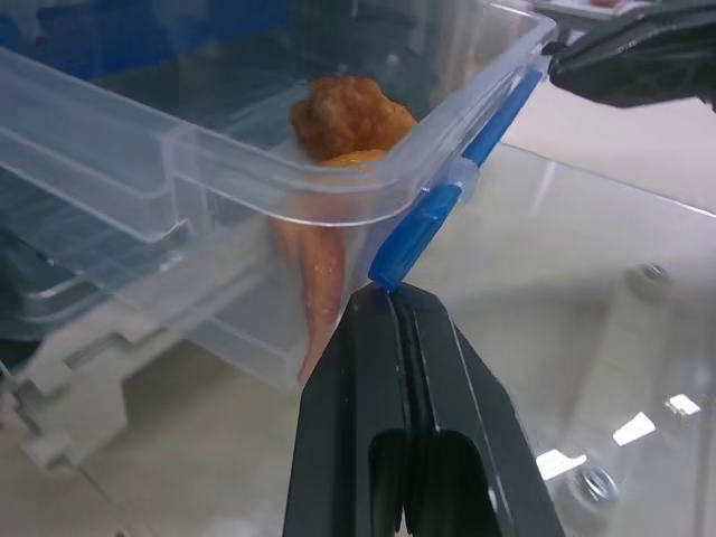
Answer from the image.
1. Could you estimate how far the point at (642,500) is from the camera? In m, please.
about 0.141 meters
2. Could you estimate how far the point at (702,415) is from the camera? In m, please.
about 0.167 meters
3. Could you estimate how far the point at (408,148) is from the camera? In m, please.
about 0.094 meters
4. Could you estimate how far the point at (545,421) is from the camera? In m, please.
about 0.162 meters
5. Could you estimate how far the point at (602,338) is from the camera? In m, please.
about 0.195 meters
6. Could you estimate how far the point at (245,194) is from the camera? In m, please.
about 0.080 meters
